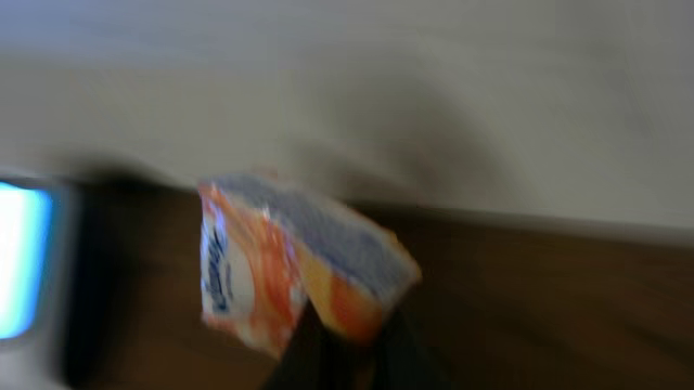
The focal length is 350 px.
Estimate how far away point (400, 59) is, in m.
0.16
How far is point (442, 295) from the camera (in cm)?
25.3
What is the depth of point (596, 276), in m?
0.27
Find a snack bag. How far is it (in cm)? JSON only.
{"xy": [293, 249], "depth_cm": 8.8}
